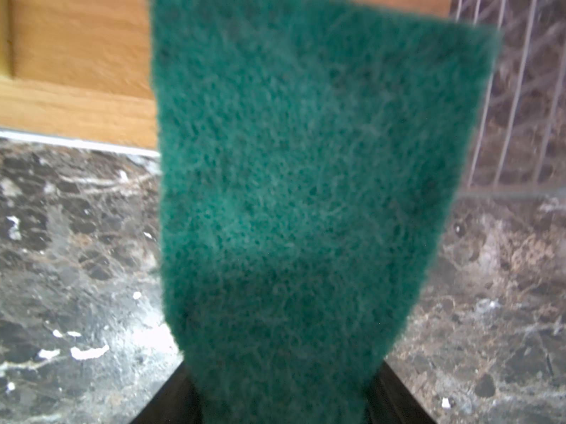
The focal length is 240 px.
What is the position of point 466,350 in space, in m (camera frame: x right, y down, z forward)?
(0.126, 0.089, 0.162)

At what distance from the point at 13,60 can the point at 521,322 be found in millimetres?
327

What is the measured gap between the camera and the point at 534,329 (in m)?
0.166

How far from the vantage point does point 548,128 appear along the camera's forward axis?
15.5 centimetres

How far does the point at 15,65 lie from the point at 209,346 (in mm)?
153

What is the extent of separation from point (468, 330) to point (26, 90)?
0.937ft

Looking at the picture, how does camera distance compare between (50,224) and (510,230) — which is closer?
(50,224)

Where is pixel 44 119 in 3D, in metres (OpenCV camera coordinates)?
(-0.116, -0.042, 0.116)

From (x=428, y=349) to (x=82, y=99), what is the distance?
244 mm

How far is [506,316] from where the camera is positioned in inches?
6.43

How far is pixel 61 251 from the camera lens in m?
0.133

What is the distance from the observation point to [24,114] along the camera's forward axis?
4.51 inches

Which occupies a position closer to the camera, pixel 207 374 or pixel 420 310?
pixel 207 374

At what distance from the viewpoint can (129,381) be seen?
0.142 m

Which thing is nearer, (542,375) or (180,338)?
(180,338)

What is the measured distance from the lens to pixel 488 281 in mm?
160

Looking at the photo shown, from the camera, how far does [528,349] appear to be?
0.167m
